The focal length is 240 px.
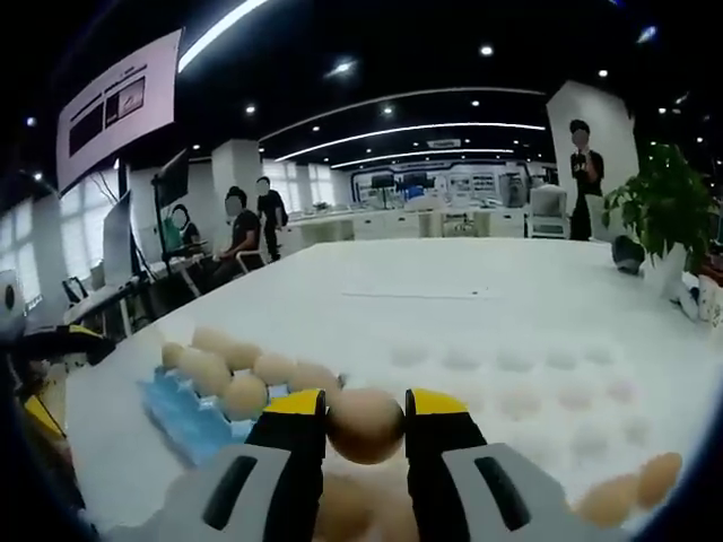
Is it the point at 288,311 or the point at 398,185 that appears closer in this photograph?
the point at 288,311

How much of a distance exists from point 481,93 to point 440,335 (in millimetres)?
4436

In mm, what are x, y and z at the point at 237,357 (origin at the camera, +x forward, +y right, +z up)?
(205, -127, -77)

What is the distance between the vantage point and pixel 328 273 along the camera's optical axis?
626 mm

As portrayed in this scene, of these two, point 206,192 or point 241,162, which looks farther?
point 206,192

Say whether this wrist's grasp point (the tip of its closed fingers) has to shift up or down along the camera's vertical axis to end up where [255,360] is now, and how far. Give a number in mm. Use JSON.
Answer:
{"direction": "down", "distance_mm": 22}

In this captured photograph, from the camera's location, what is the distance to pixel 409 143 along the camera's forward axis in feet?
16.170

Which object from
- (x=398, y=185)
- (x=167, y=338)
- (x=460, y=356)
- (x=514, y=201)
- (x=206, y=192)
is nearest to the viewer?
(x=460, y=356)

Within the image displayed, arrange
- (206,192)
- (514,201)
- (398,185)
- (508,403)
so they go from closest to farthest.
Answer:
(508,403)
(514,201)
(206,192)
(398,185)

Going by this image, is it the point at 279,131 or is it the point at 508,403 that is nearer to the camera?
the point at 508,403

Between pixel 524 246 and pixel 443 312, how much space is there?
55.4cm

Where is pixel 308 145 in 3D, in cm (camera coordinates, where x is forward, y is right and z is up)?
(501.9, -137.2, 327.8)

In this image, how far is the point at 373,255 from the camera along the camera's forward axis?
0.759 meters

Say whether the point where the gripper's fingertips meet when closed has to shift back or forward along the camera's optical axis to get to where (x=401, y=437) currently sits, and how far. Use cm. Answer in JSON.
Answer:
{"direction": "back", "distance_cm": 3.7}

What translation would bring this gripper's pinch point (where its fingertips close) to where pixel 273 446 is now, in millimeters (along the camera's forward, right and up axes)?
(-72, -39, 4)

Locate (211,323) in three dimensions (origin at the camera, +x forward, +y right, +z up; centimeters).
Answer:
(40.1, -30.8, -8.7)

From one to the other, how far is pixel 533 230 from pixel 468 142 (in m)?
3.730

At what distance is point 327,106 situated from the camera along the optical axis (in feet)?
11.034

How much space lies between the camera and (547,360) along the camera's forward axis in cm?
20.0

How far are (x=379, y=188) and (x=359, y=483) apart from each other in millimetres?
5832

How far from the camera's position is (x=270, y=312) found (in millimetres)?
433

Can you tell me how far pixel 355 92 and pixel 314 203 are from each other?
3173 millimetres

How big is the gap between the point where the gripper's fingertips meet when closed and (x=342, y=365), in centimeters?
14.7

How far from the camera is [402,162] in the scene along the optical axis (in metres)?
5.110

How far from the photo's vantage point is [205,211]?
4043 mm

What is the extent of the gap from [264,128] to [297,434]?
16.454 feet

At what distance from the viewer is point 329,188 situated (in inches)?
221.82
